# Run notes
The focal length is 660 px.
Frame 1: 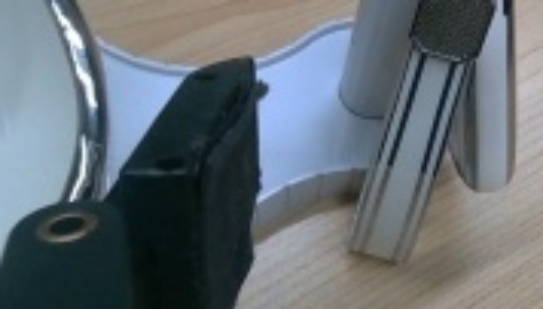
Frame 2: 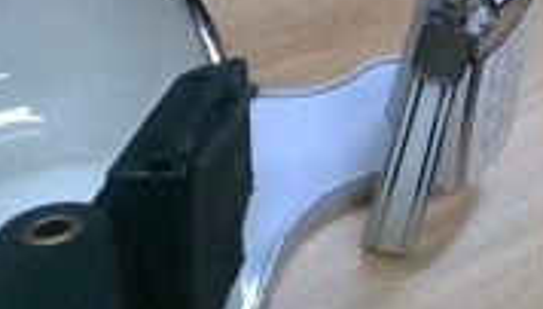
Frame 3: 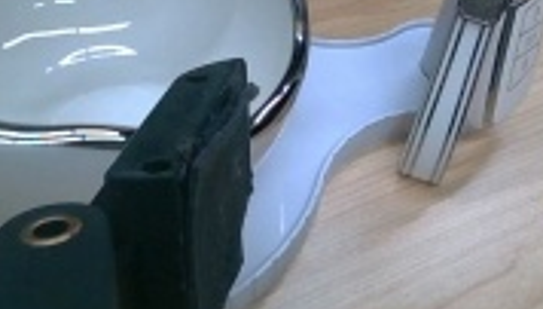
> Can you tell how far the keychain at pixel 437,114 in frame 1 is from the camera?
The keychain at pixel 437,114 in frame 1 sits about 15.5 centimetres away.
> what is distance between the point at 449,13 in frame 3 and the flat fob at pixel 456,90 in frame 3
Straight line: 3.5 centimetres.
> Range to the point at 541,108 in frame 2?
Depth: 27.9 centimetres.
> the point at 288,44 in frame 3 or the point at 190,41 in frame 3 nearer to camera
The point at 288,44 in frame 3, by the look of it.
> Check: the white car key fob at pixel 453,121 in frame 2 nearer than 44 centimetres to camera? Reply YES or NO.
YES
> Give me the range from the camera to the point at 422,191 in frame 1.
It's 17.3 centimetres away.
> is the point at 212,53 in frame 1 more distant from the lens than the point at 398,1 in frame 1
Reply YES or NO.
YES
